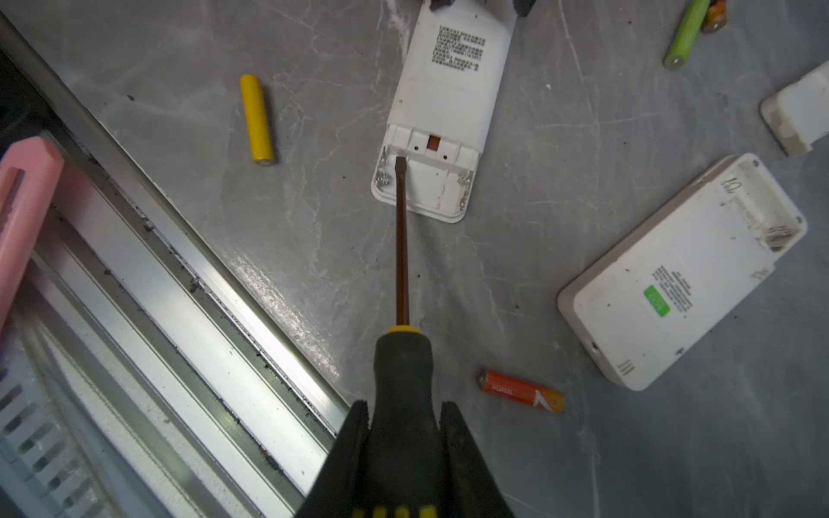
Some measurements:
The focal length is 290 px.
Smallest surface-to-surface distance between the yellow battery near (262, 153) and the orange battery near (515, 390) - 0.15 metres
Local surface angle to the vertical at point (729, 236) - 90 deg
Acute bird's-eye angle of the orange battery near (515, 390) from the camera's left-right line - 15 deg
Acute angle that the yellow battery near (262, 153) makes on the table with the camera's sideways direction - 78 deg
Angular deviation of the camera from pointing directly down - 6 deg
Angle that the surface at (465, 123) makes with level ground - 4 deg
